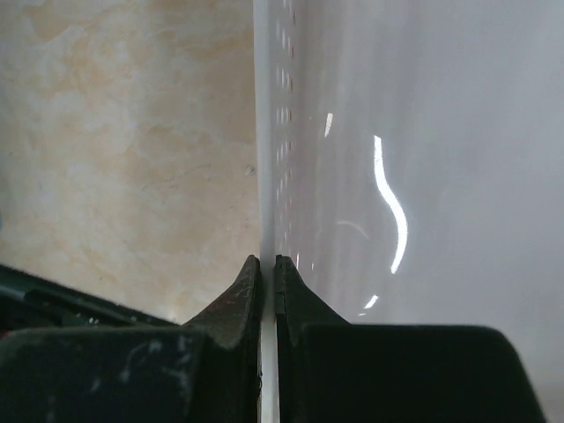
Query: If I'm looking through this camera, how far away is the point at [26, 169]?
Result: 31.7 cm
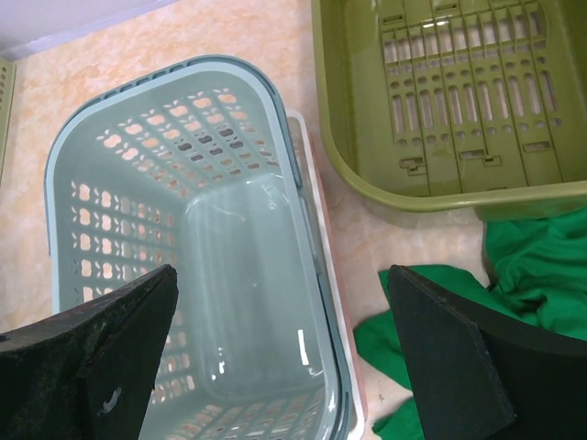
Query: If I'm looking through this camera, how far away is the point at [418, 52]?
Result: 43.6 cm
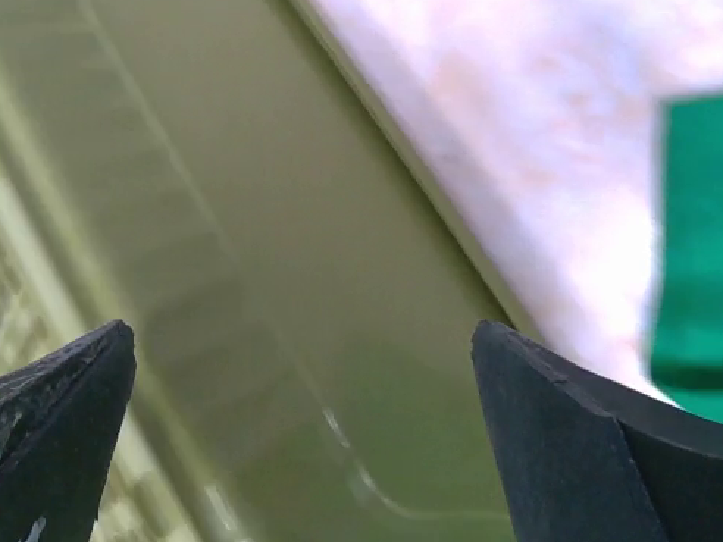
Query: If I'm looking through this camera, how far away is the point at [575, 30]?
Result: 19.7 cm
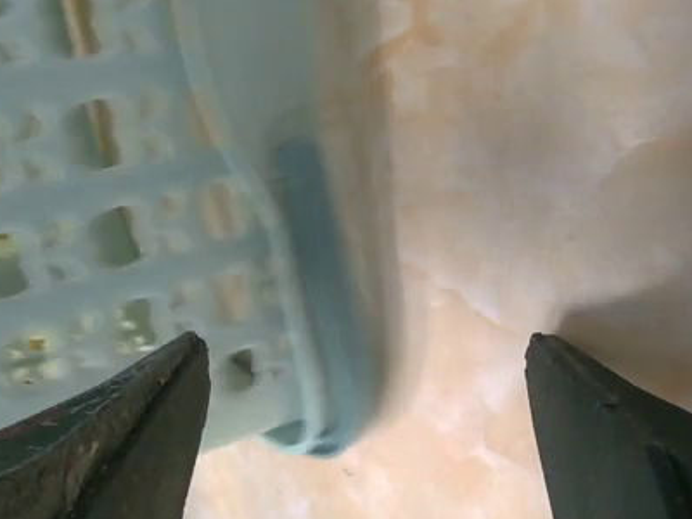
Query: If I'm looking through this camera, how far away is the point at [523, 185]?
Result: 13.6 cm
